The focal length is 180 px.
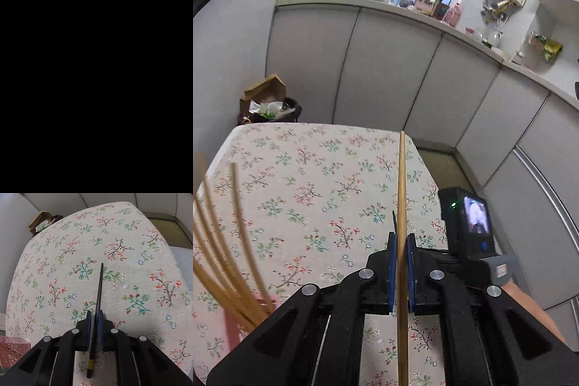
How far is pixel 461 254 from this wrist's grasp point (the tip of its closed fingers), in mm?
73

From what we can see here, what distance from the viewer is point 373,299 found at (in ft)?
0.228

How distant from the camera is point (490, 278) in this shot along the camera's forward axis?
0.422 ft

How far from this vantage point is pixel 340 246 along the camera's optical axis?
0.951 feet

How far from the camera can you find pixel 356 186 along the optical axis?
38.4 cm

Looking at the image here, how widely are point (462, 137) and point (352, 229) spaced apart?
1.049 metres

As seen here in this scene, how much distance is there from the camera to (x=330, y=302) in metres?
0.067

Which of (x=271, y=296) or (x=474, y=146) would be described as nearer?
(x=271, y=296)

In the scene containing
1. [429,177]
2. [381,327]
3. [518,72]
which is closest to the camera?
[381,327]

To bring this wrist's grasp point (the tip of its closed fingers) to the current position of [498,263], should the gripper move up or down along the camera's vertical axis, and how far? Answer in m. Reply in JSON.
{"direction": "down", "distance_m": 0.032}

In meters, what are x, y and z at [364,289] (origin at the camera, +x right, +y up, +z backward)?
(-0.011, -0.043, -0.075)

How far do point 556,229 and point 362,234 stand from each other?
28.23 inches

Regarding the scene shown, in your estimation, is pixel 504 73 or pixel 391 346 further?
pixel 504 73

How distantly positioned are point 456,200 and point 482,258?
0.066 m

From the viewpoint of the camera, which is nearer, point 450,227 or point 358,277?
point 358,277

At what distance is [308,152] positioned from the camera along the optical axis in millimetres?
408

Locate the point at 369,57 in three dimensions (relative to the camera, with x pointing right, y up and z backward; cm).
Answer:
(-9.4, 61.8, -66.7)

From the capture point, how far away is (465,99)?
34.81 inches

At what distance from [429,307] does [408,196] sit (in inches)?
13.54

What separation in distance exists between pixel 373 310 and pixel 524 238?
84.0cm

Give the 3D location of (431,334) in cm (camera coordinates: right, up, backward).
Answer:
(6.4, -22.0, -21.6)

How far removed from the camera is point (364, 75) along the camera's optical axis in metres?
0.738

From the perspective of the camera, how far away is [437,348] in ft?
0.651

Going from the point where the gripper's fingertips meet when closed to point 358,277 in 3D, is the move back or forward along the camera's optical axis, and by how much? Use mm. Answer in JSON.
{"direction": "back", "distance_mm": 50}

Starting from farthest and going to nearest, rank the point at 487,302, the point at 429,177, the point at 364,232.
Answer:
the point at 429,177, the point at 364,232, the point at 487,302

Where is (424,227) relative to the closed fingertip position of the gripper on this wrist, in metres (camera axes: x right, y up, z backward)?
(0.065, -0.035, -0.230)

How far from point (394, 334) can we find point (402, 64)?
96.2cm
